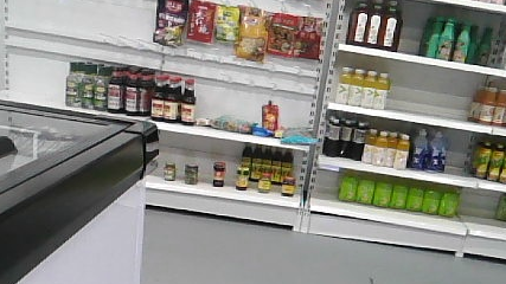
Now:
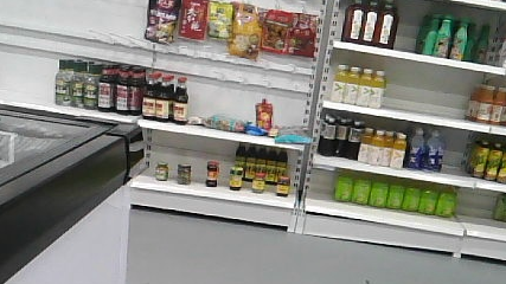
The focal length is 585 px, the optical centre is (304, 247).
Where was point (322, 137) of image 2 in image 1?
[327, 138]
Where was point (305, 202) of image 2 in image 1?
[310, 202]
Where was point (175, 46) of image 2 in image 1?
[183, 49]
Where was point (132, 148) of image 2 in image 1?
[148, 145]
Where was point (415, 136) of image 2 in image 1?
[418, 137]
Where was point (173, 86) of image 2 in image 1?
[181, 88]
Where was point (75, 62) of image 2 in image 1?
[85, 64]
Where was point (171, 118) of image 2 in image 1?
[179, 120]
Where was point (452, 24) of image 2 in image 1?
[454, 27]
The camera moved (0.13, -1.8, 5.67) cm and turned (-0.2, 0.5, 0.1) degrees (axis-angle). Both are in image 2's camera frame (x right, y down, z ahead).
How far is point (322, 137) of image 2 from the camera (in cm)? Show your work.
Same point in image 1: (327, 138)
Lens distortion: small
Without the rotation = (327, 138) rotated by (0.2, -0.5, -0.1) degrees = (322, 136)
Disparity in y = 136 - 137 = -1 px, too small to triangulate
Estimated depth ≈ 329.4 cm
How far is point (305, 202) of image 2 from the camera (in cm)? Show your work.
Same point in image 1: (310, 202)
Lens distortion: small
Without the rotation = (310, 202) rotated by (0.2, -0.5, -0.1) degrees = (305, 200)
Disparity in y = 200 - 202 = -2 px, too small to triangulate
Estimated depth ≈ 333.7 cm
